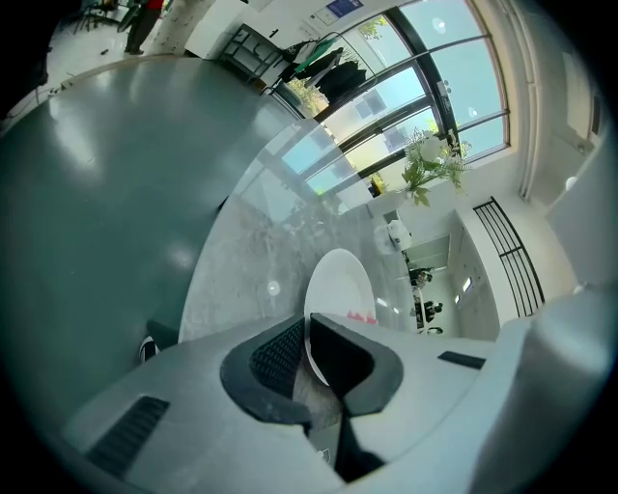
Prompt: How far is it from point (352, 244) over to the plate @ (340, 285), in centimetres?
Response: 11.0cm

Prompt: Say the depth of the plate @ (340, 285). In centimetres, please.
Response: 15.5cm

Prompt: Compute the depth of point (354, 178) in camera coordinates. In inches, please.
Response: 18.4in

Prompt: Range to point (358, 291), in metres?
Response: 0.180m

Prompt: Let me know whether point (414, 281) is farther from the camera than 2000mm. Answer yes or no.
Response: Yes

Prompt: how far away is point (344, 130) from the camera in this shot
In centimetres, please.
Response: 248.0cm

